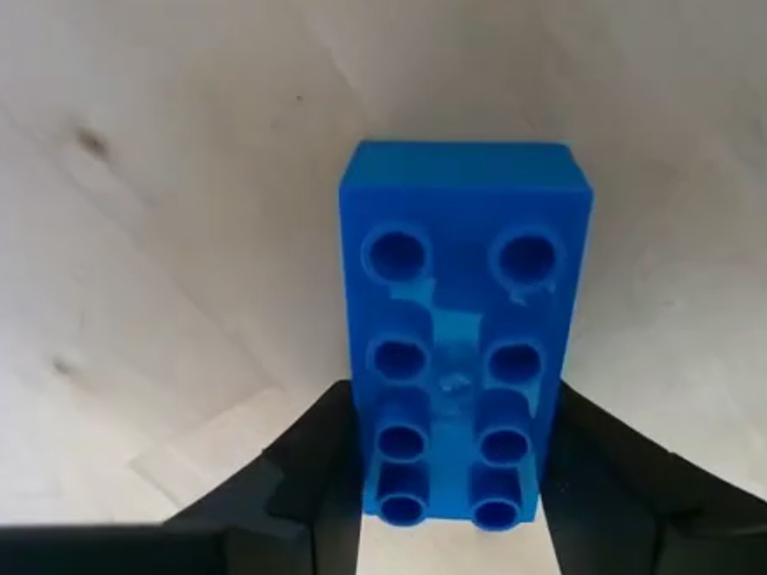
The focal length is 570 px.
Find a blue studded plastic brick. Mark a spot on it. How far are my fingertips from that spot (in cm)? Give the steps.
Where the fingertips would meet: at (458, 410), depth ≈ 11.0 cm
Blue studded plastic brick: at (458, 348), depth ≈ 8.6 cm
Forward = object depth - fingertip depth = 8.6 - 11.0 = -2.4 cm
Right of the fingertips ≈ -0.2 cm
Down from the fingertips ≈ -1.3 cm
Distance = sqrt(forward^2 + right^2 + down^2) = sqrt((-2.4)^2 + (-0.2)^2 + (-1.3)^2) = 2.7 cm
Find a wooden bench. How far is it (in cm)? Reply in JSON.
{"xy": [55, 254], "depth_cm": 11.2}
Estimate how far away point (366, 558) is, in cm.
15.6
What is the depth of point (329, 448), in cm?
7.5
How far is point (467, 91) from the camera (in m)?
0.089
